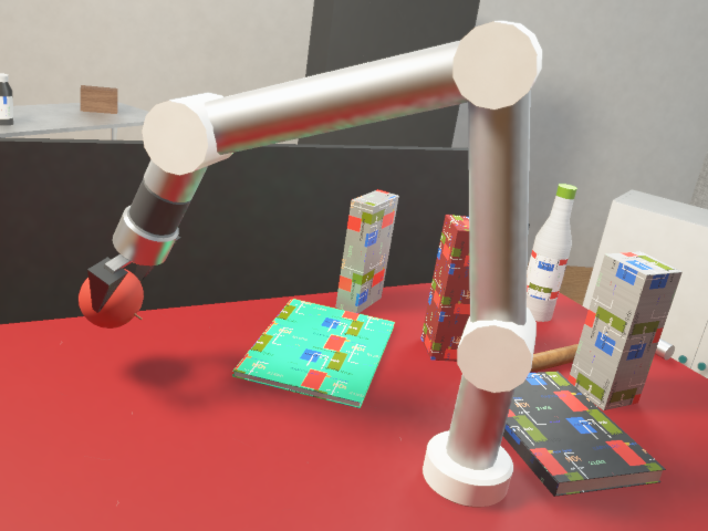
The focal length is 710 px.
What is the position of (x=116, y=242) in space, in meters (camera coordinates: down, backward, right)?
(-0.025, -0.774, -0.259)

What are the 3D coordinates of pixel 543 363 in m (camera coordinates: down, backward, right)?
(0.142, -1.030, 0.275)

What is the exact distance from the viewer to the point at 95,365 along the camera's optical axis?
88.8cm

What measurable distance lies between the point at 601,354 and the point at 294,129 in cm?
54.4

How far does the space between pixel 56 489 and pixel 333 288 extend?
71.8 cm

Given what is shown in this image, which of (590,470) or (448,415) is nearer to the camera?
(590,470)

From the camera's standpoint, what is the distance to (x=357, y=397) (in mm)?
889

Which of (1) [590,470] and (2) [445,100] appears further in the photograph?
(1) [590,470]

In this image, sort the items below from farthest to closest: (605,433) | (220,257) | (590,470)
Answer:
1. (220,257)
2. (605,433)
3. (590,470)

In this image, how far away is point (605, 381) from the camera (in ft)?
3.140

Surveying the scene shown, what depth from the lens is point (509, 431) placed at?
0.858 meters

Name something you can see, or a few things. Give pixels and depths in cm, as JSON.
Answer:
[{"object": "book", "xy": [573, 439], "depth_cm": 85.2}, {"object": "box", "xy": [623, 328], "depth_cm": 92.6}]

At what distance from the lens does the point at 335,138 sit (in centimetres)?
240.8

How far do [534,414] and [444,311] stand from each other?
0.191 meters

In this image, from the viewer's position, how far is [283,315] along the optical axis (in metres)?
1.072

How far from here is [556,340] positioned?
3.783 ft

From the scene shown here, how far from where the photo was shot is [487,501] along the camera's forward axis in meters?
0.737

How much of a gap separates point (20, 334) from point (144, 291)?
0.240 m
